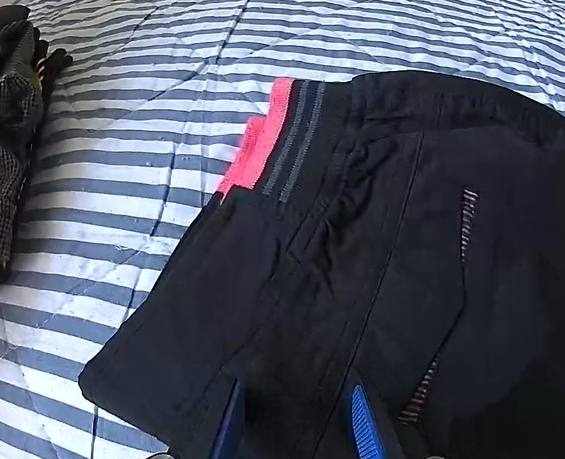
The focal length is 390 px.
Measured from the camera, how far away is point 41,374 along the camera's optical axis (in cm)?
15.5

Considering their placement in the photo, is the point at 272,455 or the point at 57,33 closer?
the point at 272,455

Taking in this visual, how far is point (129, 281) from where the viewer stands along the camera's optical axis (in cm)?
17.9

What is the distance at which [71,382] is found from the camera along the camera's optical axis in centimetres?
15.3

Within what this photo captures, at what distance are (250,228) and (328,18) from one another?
235 millimetres

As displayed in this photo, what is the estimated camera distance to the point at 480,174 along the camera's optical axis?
0.579 ft

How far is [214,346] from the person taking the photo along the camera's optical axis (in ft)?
0.478

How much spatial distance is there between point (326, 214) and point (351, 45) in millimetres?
178

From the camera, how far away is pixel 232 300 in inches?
6.11

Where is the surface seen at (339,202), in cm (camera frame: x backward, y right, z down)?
(-17.3, 2.5, -1.2)

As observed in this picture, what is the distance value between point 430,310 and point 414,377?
0.090 feet

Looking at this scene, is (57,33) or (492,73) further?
(57,33)

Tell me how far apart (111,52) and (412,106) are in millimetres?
255

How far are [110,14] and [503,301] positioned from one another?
43.1 centimetres

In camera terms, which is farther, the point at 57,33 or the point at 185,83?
the point at 57,33

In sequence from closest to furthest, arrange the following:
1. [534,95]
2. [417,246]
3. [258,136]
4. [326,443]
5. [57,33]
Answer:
1. [326,443]
2. [417,246]
3. [258,136]
4. [534,95]
5. [57,33]

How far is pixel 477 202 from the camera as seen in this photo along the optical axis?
16.9 centimetres

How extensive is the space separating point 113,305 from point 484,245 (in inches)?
6.86

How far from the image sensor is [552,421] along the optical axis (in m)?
0.117

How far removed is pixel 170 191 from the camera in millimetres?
205

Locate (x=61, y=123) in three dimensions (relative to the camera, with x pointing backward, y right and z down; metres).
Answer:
(-0.249, -0.162, -0.083)

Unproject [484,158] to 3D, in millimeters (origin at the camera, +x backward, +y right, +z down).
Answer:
(-181, 102, -40)

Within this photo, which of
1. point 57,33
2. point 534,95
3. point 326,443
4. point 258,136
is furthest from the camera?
point 57,33
